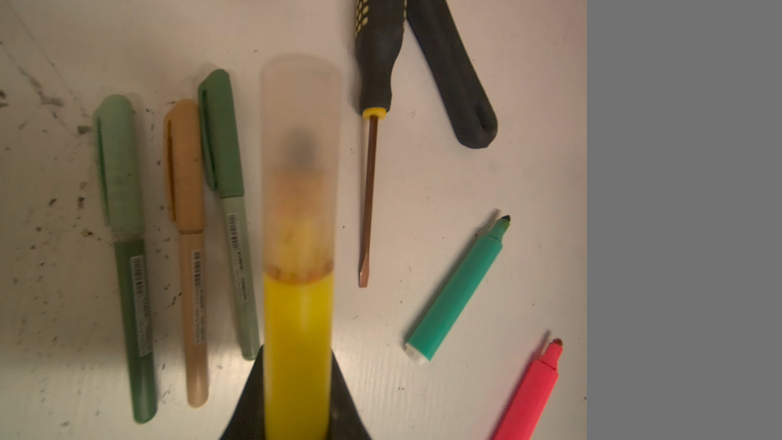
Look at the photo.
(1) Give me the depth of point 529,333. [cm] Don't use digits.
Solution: Twenty centimetres.
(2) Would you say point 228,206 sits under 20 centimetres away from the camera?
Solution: Yep.
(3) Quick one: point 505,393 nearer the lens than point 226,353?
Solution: Nope.
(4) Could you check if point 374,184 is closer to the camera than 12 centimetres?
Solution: Nope.
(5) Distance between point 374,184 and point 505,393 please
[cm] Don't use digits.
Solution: Nineteen centimetres.
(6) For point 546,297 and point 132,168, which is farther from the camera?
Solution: Point 546,297.
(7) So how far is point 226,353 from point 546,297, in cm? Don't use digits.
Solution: Twenty-six centimetres.
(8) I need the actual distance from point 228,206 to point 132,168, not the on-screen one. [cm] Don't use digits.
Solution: Four centimetres.
